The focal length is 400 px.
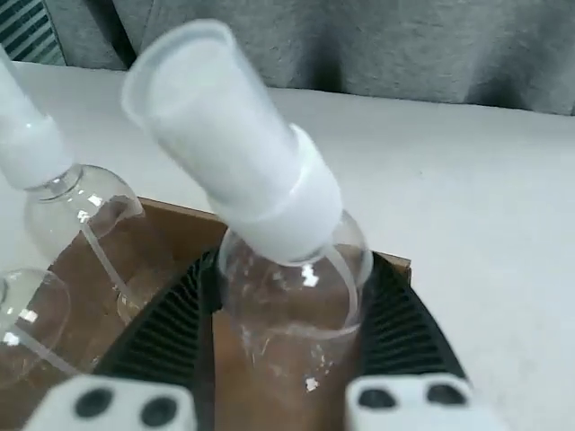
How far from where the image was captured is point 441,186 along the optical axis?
0.318 m

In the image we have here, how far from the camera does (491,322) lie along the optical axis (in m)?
0.240

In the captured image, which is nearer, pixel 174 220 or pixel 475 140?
pixel 174 220

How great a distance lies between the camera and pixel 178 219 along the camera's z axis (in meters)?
0.240

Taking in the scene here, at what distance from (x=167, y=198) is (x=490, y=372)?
0.854 feet

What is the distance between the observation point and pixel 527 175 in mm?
317

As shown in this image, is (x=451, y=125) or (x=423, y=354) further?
(x=451, y=125)

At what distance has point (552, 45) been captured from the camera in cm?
30.6

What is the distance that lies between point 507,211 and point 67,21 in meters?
0.447

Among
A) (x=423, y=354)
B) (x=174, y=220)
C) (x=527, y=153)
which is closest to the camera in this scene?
(x=423, y=354)

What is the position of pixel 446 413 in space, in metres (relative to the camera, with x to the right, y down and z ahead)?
(0.027, 0.036, 0.074)

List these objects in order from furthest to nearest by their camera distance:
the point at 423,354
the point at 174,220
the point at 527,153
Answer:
the point at 527,153, the point at 174,220, the point at 423,354

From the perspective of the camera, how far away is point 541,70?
325 mm

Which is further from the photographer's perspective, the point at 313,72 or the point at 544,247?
the point at 313,72

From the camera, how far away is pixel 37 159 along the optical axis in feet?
0.469

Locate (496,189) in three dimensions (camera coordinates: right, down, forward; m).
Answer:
(0.153, -0.020, 0.310)

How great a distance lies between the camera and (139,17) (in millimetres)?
389

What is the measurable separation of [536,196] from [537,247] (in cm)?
4.9

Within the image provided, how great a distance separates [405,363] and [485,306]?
0.612ft

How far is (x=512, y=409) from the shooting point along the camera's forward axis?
0.210 m

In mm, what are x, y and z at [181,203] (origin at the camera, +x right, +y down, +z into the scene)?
(-93, -10, 331)

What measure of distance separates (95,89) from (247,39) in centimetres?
19.0

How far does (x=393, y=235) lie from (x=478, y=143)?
0.123 m
